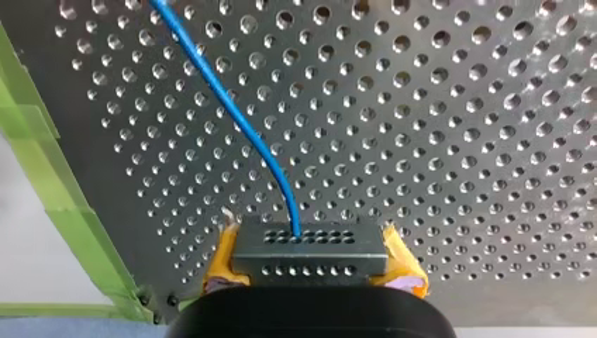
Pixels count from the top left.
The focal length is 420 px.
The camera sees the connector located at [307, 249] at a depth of 113 mm.
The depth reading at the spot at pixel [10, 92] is 276 mm.
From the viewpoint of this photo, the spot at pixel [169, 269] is 372 mm away.
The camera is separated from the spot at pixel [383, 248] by 113 mm.
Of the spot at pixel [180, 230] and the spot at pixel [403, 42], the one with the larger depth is the spot at pixel [180, 230].
